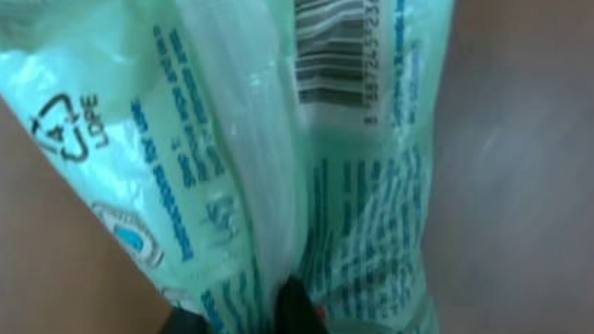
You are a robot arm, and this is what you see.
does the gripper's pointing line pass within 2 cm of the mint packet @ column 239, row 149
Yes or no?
no
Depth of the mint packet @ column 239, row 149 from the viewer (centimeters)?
about 8.1 cm
